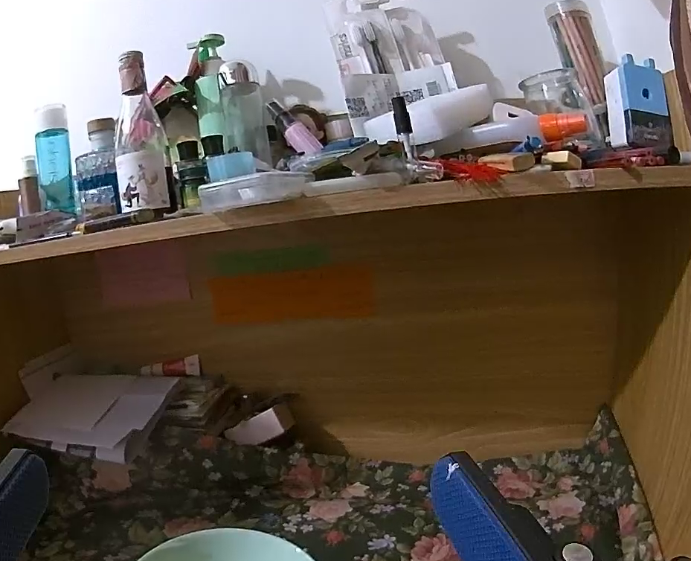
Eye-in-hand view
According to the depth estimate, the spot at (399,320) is 55 cm from the camera.
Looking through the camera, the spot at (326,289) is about 56 cm away.
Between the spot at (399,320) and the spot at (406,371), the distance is 7 cm.
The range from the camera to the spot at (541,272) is 52 cm.
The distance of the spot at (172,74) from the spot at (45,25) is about 28 cm.
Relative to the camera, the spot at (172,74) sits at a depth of 55 cm.
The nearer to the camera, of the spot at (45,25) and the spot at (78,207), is the spot at (78,207).
